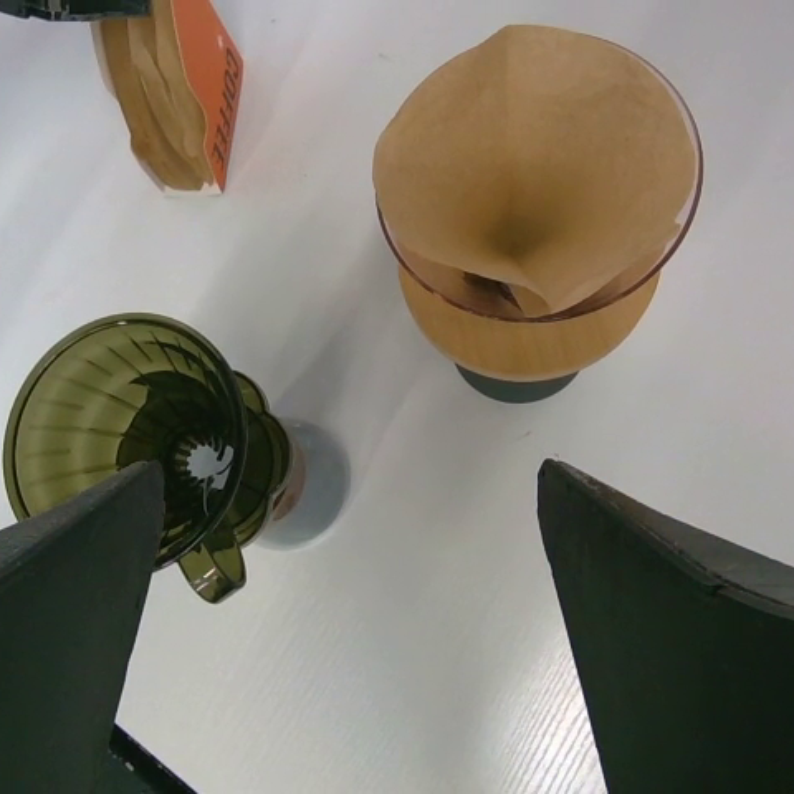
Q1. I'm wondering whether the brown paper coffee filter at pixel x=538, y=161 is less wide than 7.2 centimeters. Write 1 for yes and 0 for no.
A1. 0

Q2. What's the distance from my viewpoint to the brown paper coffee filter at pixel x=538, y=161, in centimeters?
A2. 27.2

